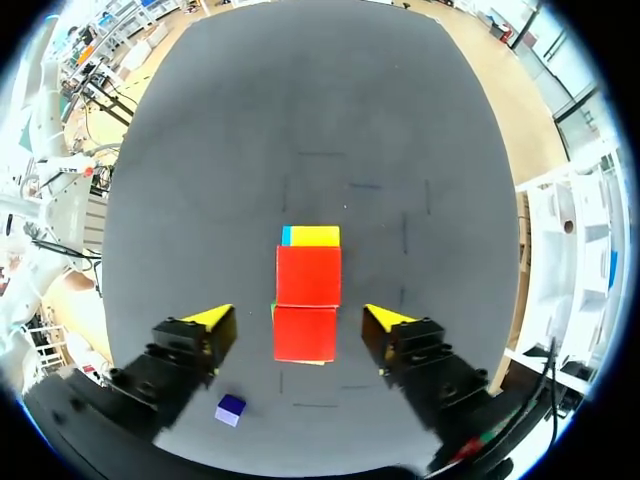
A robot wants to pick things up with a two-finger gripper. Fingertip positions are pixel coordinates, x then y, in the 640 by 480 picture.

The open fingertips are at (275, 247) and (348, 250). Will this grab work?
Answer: Yes

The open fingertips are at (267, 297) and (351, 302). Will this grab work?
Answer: Yes

